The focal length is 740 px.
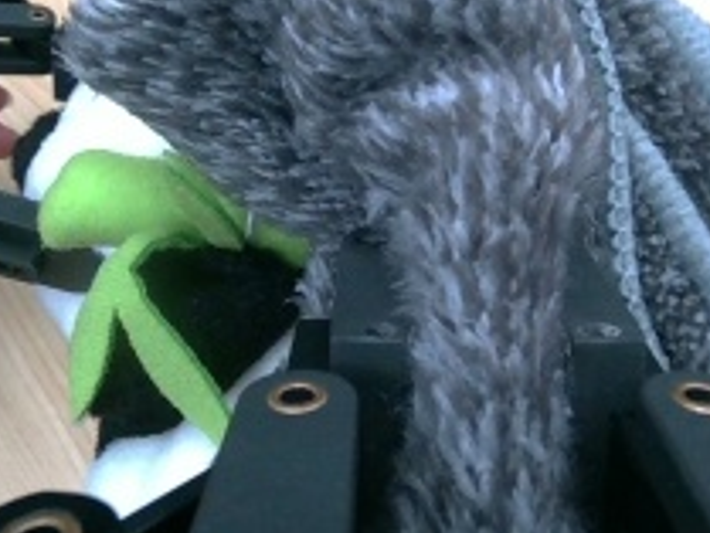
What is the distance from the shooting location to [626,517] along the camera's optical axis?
73 millimetres

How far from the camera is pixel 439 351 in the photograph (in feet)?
0.255

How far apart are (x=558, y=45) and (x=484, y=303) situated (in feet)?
0.102

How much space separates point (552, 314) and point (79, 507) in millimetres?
49

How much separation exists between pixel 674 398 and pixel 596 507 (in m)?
0.015

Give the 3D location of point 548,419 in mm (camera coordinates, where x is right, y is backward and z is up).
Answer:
(20, -75, -16)

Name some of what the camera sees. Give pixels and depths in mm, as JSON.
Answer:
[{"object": "grey cloth", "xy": [443, 86], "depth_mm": 82}, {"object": "green leaf", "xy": [137, 215], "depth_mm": 145}]

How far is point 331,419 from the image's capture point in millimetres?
69

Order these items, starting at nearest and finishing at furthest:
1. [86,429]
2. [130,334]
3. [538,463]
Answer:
[538,463], [130,334], [86,429]

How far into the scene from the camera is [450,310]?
0.256ft

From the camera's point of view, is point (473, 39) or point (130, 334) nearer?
point (473, 39)

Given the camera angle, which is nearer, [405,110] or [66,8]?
[405,110]

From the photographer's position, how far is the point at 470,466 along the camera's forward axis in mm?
74

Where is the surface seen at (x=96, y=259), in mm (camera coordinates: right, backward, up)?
(-63, -184, 2)

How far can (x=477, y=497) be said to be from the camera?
0.074 metres

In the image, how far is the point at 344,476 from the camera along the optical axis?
62mm

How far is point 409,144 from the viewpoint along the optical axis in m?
0.083
